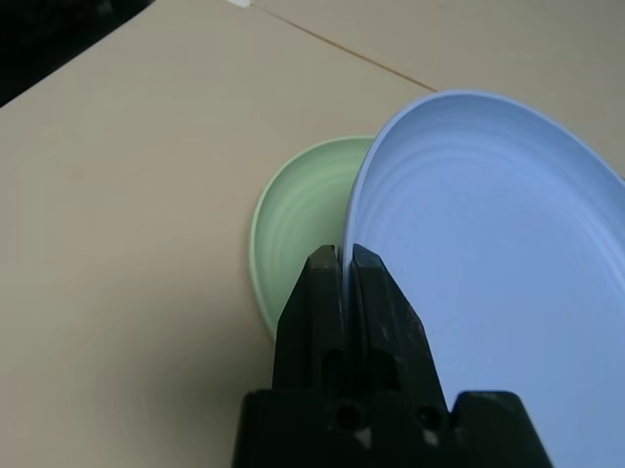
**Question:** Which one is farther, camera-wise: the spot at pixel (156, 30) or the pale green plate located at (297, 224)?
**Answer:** For the spot at pixel (156, 30) versus the pale green plate located at (297, 224), the deeper object is the spot at pixel (156, 30).

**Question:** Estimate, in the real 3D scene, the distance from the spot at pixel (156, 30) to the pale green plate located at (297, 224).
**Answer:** The segment joining the spot at pixel (156, 30) and the pale green plate located at (297, 224) has a length of 23.8 centimeters.

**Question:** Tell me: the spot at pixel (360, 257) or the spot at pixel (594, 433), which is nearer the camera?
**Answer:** The nearer to the camera, of the spot at pixel (360, 257) and the spot at pixel (594, 433), is the spot at pixel (360, 257).

